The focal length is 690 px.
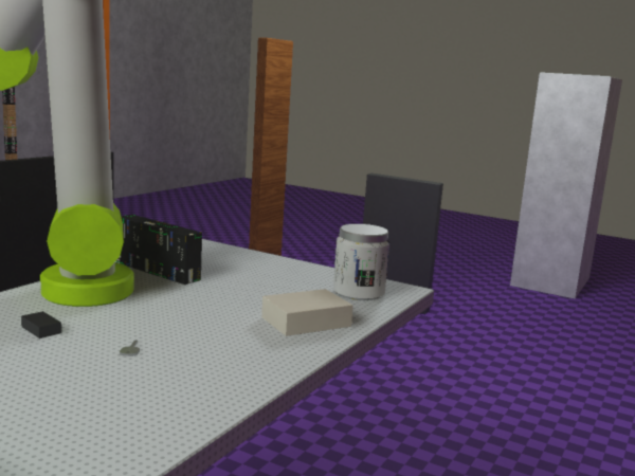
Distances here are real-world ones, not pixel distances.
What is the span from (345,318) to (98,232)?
388mm

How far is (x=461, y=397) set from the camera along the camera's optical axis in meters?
2.286

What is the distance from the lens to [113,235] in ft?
3.356

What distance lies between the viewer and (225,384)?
810mm

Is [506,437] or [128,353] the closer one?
[128,353]

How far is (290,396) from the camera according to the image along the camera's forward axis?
817 mm

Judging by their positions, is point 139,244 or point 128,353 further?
point 139,244

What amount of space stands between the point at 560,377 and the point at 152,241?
1.825 m

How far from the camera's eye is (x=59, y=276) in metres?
1.050

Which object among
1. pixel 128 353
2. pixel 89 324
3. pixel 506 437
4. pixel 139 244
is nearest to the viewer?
pixel 128 353

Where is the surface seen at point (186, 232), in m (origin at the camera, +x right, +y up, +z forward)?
(-0.222, 0.010, 1.163)

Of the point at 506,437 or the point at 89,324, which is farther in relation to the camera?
the point at 506,437

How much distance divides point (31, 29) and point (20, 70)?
2.73 inches

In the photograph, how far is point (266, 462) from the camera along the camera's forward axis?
5.997ft

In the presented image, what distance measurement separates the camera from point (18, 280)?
4.626 ft

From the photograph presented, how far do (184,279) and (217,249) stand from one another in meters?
0.250

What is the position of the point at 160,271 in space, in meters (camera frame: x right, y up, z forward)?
(-0.274, -0.058, 1.192)

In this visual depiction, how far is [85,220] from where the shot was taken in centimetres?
100.6

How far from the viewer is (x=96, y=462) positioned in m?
0.636

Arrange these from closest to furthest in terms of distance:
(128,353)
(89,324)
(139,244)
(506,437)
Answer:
(128,353) → (89,324) → (139,244) → (506,437)

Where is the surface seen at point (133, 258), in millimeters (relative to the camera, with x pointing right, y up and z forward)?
(-330, -37, 1229)

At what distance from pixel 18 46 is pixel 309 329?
24.13 inches

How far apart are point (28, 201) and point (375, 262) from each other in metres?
0.746
